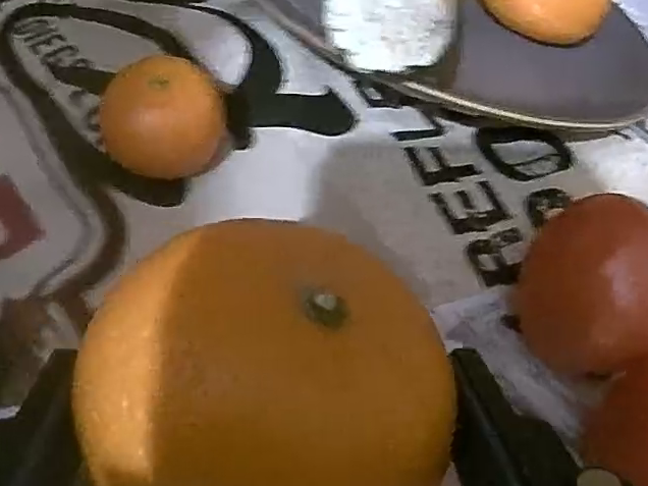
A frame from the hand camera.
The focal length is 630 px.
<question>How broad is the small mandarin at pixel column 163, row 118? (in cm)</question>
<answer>3.7 cm</answer>
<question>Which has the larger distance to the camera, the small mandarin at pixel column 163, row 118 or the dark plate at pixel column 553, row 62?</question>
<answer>the dark plate</answer>
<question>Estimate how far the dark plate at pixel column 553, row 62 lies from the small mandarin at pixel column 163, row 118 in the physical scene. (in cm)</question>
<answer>17.3 cm</answer>
